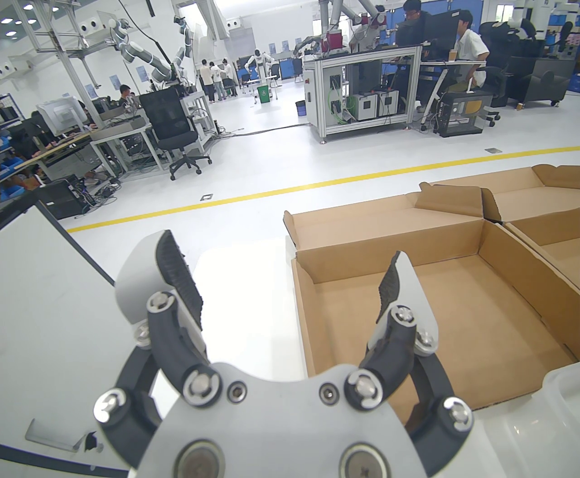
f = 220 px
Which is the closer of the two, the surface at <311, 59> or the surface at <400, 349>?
the surface at <400, 349>

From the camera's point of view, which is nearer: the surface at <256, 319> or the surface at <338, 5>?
the surface at <256, 319>

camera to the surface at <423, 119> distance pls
265 cm

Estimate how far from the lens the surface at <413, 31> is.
244 cm

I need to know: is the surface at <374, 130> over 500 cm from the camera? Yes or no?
no

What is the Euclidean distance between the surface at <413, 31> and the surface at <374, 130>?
122 cm

